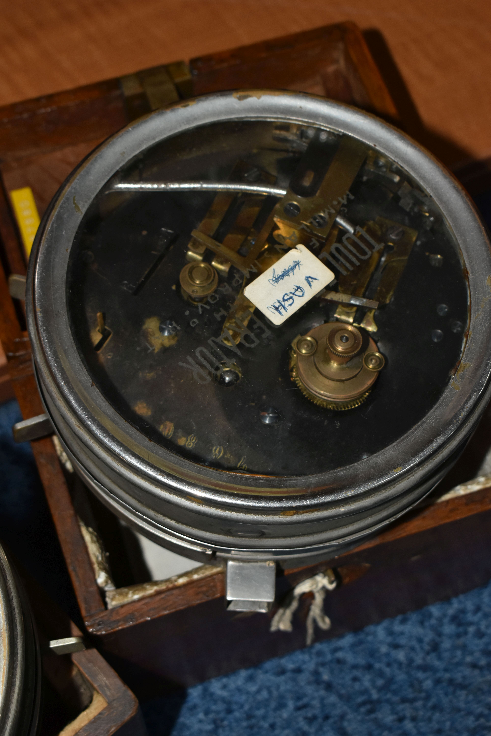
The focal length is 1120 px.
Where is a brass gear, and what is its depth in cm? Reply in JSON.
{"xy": [324, 401], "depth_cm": 33.3}
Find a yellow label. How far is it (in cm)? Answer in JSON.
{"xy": [26, 215], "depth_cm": 42.4}
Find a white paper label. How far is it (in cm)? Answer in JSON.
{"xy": [288, 284], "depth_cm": 33.8}
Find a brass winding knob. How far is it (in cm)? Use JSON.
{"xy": [336, 365], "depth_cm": 32.8}
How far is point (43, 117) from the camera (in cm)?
41.1
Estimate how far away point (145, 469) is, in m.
0.31
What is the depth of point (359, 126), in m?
0.36
